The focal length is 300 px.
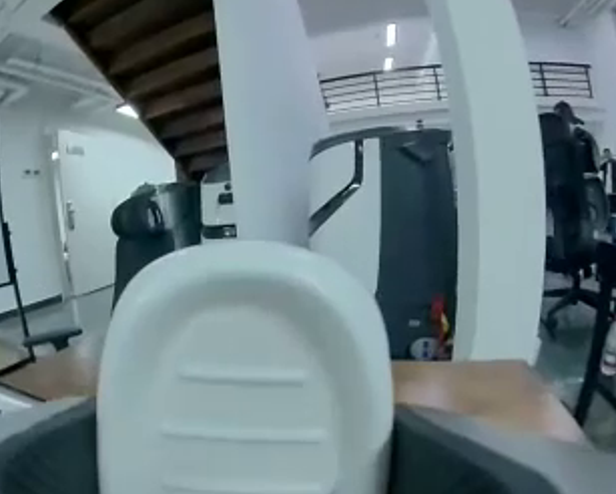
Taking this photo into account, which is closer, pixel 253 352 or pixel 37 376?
pixel 253 352

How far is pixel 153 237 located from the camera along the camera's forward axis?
2.913 feet

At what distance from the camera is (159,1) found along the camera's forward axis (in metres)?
1.59

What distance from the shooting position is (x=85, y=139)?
3.02m

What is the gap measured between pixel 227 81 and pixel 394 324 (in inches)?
51.04

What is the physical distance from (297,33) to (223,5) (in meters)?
1.91

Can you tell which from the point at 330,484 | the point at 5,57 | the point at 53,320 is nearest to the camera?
the point at 330,484

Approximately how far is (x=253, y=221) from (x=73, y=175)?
308.6 cm

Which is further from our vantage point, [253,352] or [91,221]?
[91,221]

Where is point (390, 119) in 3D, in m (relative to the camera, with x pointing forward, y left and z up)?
(5.529, -1.594, 2.366)

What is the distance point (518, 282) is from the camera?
0.84m

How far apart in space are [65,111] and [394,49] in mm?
5920

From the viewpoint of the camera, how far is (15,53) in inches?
64.06

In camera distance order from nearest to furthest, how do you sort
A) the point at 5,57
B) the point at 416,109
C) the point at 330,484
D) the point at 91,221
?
the point at 330,484
the point at 5,57
the point at 91,221
the point at 416,109

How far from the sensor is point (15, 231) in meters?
2.16

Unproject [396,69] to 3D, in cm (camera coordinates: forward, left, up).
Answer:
(573.1, -189.7, 356.0)

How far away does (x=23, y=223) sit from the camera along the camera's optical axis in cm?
224.6

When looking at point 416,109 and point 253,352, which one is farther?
point 416,109

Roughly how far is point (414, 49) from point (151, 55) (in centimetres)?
549.0

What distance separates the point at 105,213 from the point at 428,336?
12.672ft

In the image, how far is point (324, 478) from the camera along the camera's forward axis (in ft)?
0.23

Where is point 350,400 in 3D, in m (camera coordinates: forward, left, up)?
(0.075, -0.012, -0.040)

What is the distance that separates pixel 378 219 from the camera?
133.6cm
